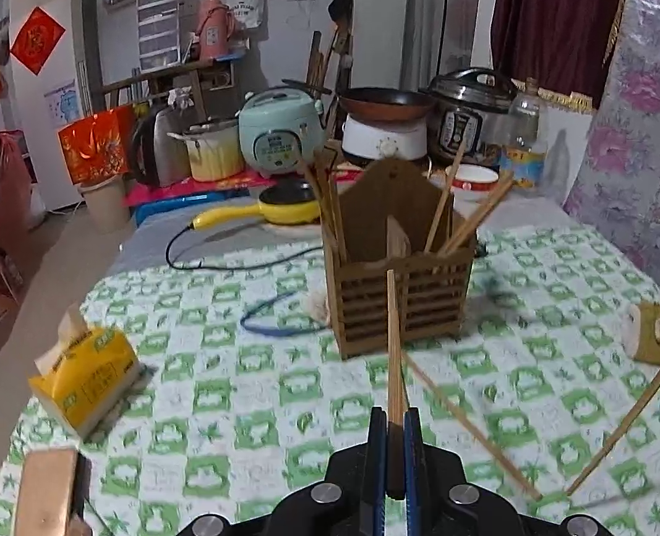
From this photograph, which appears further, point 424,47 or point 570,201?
point 424,47

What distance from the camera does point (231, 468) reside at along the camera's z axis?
29.2 centimetres

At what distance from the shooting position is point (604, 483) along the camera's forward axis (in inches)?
9.00

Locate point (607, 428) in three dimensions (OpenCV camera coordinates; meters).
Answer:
(0.271, 0.153, 0.276)

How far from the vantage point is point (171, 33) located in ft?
5.409

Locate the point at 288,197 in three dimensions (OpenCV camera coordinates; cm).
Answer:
(-8.3, -13.9, 74.0)

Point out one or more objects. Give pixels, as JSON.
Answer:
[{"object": "holder", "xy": [402, 298]}, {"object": "tan case", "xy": [44, 527]}]

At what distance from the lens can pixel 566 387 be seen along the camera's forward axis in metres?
0.329

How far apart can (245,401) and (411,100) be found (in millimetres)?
893

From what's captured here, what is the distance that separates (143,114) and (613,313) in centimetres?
226.6

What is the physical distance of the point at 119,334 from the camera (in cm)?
37.0

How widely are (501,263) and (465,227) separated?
0.236 meters

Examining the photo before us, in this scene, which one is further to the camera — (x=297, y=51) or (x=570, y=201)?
(x=297, y=51)

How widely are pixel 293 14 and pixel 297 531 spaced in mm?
2525

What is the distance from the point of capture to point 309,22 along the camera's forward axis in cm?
201.9

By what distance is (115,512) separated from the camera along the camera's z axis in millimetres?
248

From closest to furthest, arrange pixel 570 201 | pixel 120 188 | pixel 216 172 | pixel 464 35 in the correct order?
1. pixel 570 201
2. pixel 216 172
3. pixel 120 188
4. pixel 464 35

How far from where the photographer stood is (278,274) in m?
0.559
